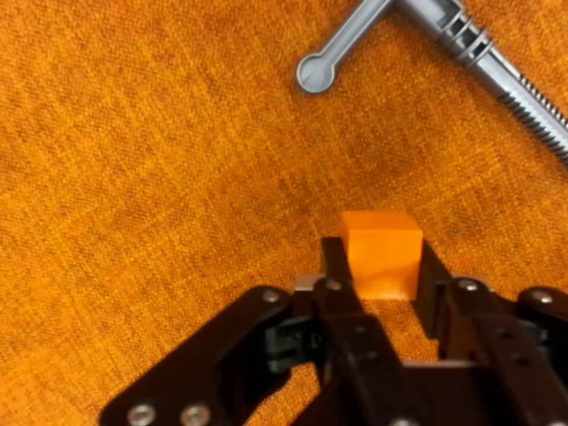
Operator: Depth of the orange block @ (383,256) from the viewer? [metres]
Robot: 0.148 metres
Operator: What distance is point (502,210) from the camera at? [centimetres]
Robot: 19.1 centimetres
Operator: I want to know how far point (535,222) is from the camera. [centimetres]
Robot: 19.2 centimetres
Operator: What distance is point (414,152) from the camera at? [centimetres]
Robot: 18.7 centimetres
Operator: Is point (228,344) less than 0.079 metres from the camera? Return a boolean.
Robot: False
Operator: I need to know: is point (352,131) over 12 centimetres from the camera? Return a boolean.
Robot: True
